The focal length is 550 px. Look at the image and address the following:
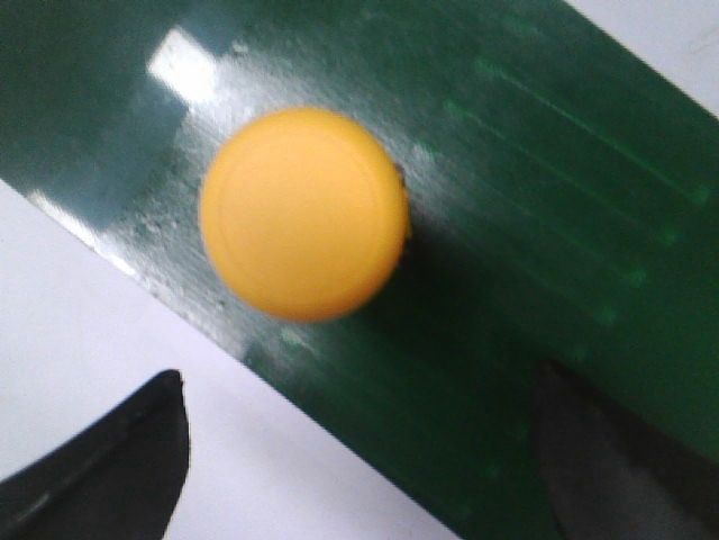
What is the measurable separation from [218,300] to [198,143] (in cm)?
5.1

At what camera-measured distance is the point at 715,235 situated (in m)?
0.168

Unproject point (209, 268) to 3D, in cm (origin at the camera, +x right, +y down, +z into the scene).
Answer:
(-4.7, 0.4, 17.8)

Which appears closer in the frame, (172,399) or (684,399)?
(172,399)

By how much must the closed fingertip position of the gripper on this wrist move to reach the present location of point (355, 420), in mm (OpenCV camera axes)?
(-3, 20, 60)

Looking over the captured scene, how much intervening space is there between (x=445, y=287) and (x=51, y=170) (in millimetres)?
133

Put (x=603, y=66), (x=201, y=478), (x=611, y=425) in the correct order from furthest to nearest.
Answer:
(x=201, y=478) > (x=603, y=66) > (x=611, y=425)

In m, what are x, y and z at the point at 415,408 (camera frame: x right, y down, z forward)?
(0.019, 0.048, 0.175)

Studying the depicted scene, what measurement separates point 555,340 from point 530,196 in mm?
45

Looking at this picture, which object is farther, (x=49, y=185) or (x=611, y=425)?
(x=49, y=185)

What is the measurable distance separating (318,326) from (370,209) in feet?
0.313

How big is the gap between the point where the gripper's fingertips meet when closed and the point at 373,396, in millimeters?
61

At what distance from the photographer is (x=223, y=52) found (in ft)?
0.577

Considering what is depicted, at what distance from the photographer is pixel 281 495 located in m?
0.250

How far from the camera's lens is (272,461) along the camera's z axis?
0.250 meters

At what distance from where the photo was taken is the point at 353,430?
0.176 meters

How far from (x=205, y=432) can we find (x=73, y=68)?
0.159m

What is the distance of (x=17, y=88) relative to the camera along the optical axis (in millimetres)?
181

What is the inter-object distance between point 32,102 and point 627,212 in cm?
19.2

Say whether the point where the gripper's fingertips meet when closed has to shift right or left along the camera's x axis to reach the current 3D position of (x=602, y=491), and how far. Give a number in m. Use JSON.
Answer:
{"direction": "right", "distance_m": 0.035}

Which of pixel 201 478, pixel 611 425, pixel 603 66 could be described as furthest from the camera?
pixel 201 478

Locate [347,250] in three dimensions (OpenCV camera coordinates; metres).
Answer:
(-0.001, -0.001, 0.087)

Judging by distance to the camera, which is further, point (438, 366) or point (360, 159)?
point (438, 366)

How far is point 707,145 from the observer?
0.550ft

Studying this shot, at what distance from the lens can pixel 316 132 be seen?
0.088 meters

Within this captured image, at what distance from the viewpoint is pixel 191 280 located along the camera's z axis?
0.179 meters

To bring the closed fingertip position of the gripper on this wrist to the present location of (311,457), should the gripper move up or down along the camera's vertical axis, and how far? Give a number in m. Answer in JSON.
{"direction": "down", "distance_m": 0.058}
